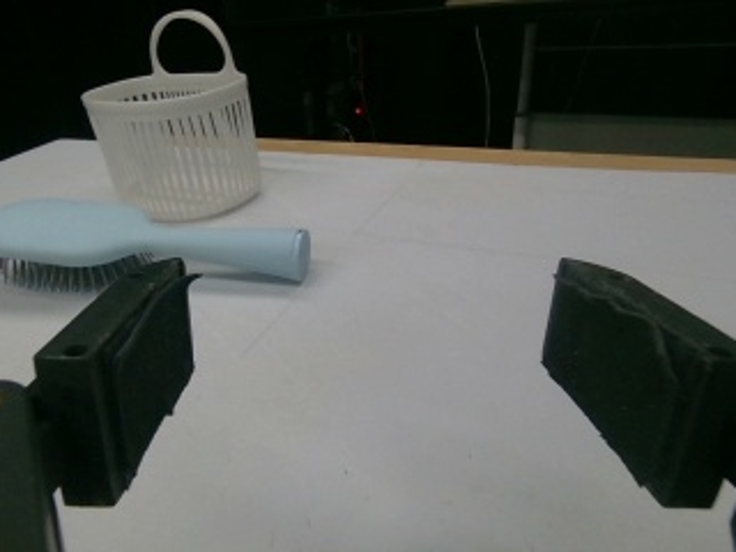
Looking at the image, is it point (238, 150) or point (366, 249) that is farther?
point (238, 150)

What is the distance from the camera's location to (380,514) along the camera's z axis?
16.7 centimetres

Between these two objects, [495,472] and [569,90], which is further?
[569,90]

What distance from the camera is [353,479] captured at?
0.586 feet

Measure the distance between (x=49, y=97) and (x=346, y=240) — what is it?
0.716 m

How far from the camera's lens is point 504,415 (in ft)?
0.659

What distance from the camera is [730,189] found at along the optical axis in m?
0.346

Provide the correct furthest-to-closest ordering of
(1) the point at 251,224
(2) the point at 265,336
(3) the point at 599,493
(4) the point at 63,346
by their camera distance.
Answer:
(1) the point at 251,224 > (2) the point at 265,336 > (3) the point at 599,493 > (4) the point at 63,346

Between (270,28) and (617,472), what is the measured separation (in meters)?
1.412

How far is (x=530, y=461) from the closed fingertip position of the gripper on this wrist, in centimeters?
10.8

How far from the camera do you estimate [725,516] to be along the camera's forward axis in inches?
6.41

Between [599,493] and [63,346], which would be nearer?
[63,346]

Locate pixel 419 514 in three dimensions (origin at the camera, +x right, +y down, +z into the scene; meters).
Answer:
(0.017, 0.079, 0.167)

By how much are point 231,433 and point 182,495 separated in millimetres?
30

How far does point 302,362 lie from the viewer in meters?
0.232

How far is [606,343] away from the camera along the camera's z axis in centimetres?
8.6

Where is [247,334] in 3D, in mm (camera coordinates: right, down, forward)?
(-62, 30, 252)

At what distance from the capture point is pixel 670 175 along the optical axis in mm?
374

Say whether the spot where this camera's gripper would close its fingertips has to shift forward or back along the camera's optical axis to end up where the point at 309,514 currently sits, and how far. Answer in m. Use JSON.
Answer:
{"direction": "forward", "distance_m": 0.055}

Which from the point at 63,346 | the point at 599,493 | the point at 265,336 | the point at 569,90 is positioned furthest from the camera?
the point at 569,90

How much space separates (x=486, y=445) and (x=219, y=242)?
18.0cm

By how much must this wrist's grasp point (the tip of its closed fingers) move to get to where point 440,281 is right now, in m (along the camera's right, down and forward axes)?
(0.040, -0.003, 0.170)

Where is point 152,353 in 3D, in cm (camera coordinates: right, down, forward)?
(-3.4, 1.2, 7.7)

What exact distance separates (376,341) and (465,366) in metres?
0.044

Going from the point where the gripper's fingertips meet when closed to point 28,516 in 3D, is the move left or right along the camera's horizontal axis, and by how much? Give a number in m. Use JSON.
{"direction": "left", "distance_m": 0.032}

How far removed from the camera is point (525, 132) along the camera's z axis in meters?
1.635

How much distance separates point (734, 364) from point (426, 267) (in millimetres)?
229
